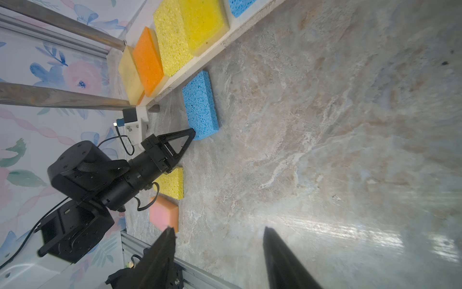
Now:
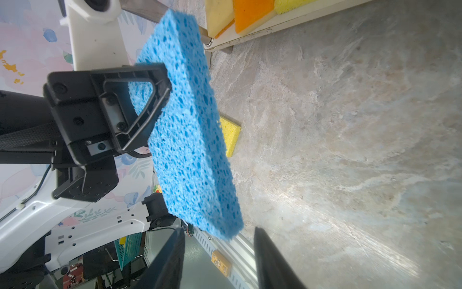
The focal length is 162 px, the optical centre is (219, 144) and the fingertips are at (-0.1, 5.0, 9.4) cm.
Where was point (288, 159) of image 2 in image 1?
[222, 179]
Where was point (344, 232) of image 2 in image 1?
[280, 224]
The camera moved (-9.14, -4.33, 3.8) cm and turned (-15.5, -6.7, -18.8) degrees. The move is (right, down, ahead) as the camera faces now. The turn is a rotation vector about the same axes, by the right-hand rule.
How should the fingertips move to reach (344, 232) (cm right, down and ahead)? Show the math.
Same point in image 1: (280, 224)
Lens distortion: small
Without the rotation = (280, 224) rotated by (15.5, 6.7, 18.8) degrees = (274, 194)
Parallax in x = 274 - 344 = -70 px
Pixels from centre = 274 - 219 = 55 px
Depth = (focal length * move right - pixels from centre * move ahead) / parallax = (162 * (-9.14) - 55 * 3.8) / (-70) = (-1480.68 - 209) / (-70) = -1689.68 / (-70) = 24.1 cm
Right of the camera ~ 18.7 cm
Down from the camera ~ 12.2 cm
Offset = (right, down, depth) - fingertips = (18.7, 12.2, 24.1) - (-0.1, 5.0, 9.4) = (18.8, 7.2, 14.7) cm
Between the fingers? no
